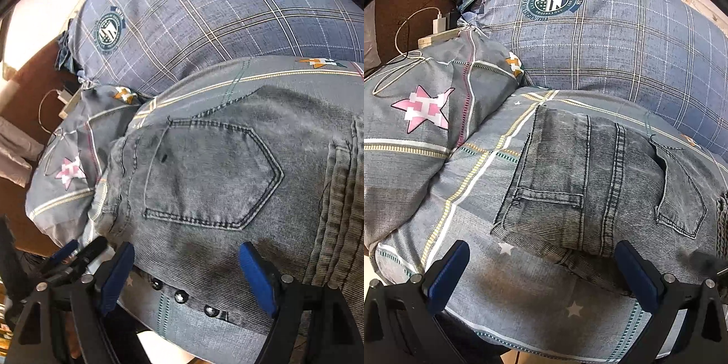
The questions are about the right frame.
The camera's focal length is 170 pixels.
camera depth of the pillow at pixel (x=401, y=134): 150 mm
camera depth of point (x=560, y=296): 133 mm
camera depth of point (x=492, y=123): 282 mm
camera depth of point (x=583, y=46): 320 mm
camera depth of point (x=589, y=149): 176 mm
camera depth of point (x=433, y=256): 141 mm
